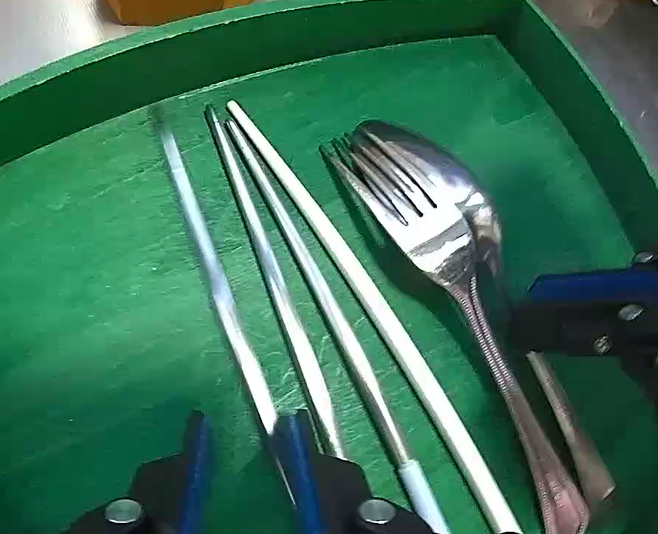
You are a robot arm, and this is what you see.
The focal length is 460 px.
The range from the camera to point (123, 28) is 17.2 centimetres.
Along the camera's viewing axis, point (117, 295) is 12.4 centimetres out.
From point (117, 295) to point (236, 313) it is 3.6 centimetres.
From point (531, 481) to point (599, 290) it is 7.4 centimetres.
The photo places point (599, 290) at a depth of 13.2 centimetres.
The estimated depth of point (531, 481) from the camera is 14.6 centimetres.
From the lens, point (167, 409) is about 11.8 centimetres away.
